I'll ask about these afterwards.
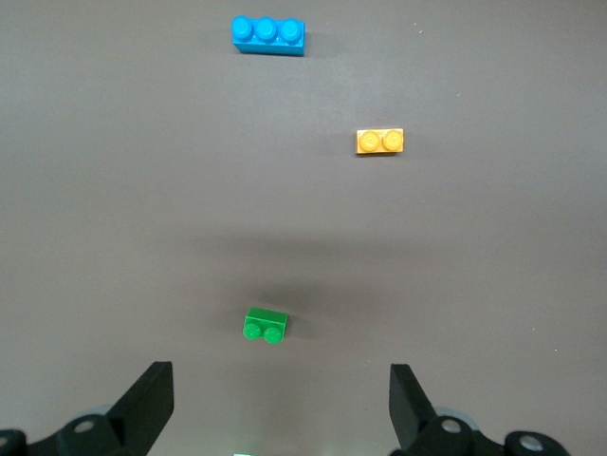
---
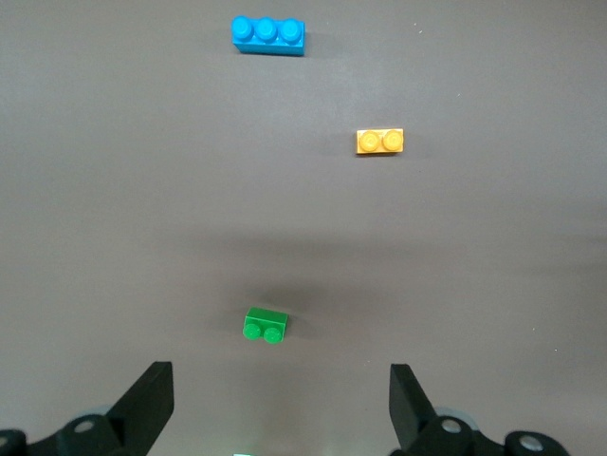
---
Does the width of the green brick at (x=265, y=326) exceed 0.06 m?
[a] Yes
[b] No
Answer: [b] No
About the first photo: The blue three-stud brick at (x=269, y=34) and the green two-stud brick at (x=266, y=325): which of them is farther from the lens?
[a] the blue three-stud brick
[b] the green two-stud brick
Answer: [b] the green two-stud brick
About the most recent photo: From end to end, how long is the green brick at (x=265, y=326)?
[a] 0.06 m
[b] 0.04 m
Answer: [a] 0.06 m
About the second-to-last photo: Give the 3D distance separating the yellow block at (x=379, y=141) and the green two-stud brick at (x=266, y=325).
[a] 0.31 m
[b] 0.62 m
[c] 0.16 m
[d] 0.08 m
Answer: [a] 0.31 m
